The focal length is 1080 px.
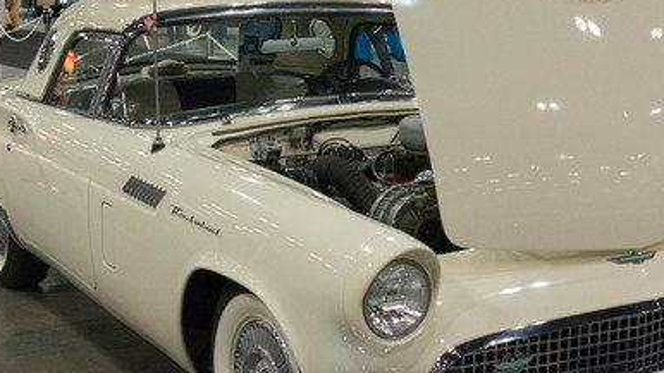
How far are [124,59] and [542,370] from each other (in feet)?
7.18

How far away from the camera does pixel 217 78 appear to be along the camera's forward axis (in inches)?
176

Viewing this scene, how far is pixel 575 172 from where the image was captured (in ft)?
10.2

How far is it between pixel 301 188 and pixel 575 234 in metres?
0.80

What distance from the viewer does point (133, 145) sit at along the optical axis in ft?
12.5

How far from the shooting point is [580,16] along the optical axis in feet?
10.9

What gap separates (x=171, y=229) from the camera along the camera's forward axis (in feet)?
10.9

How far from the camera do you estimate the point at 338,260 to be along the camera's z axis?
2.70 metres

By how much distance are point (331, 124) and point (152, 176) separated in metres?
0.95

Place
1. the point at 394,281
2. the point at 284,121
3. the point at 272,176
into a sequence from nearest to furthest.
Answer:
the point at 394,281 < the point at 272,176 < the point at 284,121

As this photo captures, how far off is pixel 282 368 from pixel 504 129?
0.93m

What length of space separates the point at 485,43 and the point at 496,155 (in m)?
0.35

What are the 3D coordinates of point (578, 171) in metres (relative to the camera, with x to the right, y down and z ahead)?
(0.72, -0.04, 3.12)

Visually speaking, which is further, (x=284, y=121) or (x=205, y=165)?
(x=284, y=121)

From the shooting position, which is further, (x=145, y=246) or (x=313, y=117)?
(x=313, y=117)

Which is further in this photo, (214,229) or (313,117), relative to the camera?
(313,117)

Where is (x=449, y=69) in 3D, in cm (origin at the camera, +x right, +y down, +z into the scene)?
(35, -34, 314)

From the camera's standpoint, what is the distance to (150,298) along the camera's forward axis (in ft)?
11.5

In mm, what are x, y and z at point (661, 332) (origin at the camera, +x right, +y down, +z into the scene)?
(933, 413, 3057)

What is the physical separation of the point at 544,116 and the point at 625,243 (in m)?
0.44

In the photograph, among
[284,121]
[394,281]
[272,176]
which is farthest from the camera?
[284,121]

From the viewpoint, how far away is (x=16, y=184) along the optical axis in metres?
4.62

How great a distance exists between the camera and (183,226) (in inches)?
129
